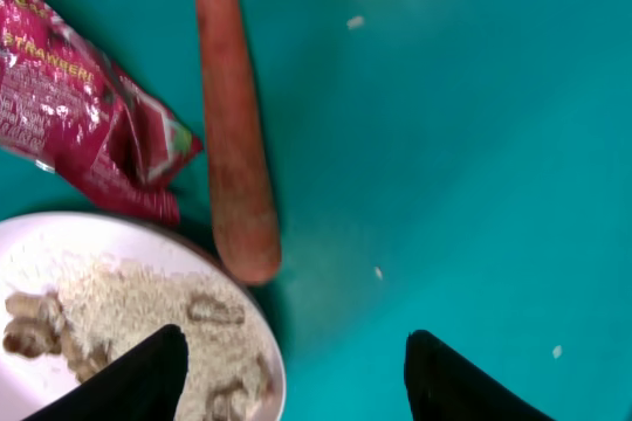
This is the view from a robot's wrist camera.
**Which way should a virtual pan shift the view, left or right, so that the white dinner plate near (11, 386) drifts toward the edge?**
right

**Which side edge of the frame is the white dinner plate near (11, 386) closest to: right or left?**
left

